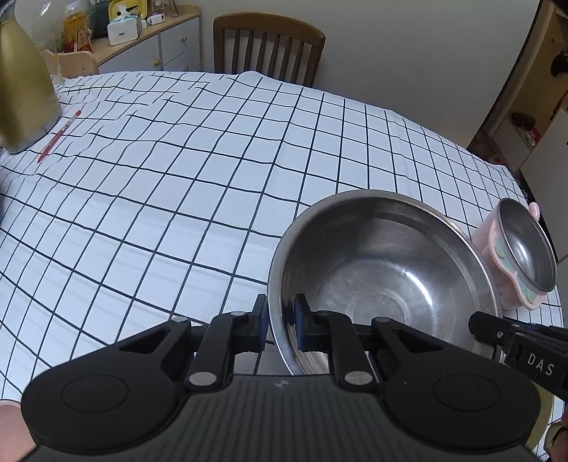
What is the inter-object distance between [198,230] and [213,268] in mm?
41

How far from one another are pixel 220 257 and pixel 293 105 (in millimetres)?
272

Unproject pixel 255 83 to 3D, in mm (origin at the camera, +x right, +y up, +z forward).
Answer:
(-44, 262, 399)

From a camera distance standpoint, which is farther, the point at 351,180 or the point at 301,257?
the point at 351,180

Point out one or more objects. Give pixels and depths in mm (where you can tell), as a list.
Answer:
- gold-coloured vessel [21, 92]
- large steel bowl [383, 280]: 202 mm

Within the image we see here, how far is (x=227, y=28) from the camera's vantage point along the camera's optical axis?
2.485 feet

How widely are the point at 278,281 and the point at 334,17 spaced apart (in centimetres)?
99.5

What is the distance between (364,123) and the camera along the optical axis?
0.372 m

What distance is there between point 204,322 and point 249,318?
10.2 cm

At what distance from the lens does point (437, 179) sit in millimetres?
328

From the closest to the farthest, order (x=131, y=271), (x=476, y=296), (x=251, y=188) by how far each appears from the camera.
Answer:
(x=476, y=296) → (x=131, y=271) → (x=251, y=188)

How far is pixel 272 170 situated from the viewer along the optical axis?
0.288m

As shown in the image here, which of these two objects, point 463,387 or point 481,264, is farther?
point 481,264

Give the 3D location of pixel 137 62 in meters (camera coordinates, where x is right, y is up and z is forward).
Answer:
(-0.409, 0.499, 0.555)

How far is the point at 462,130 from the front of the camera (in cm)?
92.3

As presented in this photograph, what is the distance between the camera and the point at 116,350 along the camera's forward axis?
2.40 inches

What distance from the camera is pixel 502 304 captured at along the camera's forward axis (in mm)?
197

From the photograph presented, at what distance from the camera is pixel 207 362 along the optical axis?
0.064 m
